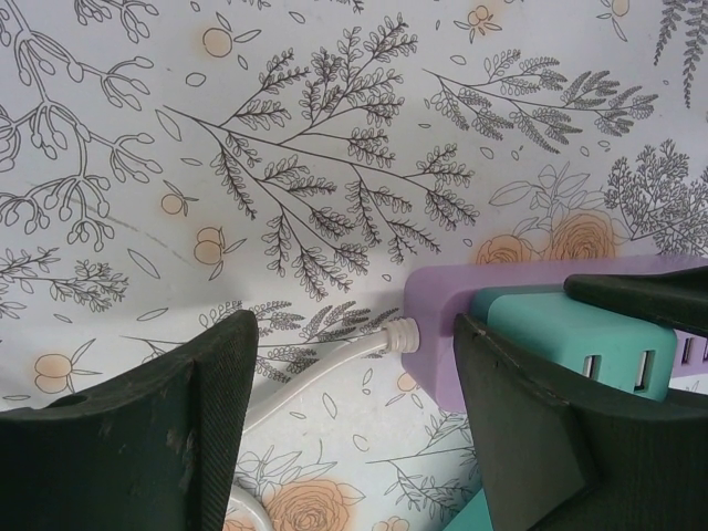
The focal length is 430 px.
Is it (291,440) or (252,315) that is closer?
(252,315)

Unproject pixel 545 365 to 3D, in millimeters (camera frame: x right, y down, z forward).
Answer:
(43, 22, 94)

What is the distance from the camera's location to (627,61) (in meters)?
0.182

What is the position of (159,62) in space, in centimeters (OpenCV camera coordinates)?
(-6.1, -6.5, 13.7)

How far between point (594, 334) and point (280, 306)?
0.347 feet

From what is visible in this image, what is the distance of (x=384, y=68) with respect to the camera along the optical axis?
0.513ft

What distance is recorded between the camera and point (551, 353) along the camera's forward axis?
0.368 feet

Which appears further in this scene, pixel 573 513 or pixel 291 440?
pixel 291 440

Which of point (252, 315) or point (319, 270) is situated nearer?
point (252, 315)

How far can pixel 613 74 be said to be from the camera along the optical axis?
0.597 feet

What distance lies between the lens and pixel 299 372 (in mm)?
175

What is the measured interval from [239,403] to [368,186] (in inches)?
3.52

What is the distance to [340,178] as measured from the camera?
161 millimetres

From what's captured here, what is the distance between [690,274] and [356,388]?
0.125m

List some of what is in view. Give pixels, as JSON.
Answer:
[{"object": "cord", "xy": [321, 371]}]

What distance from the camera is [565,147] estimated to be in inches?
7.23

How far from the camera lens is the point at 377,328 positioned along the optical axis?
180 millimetres
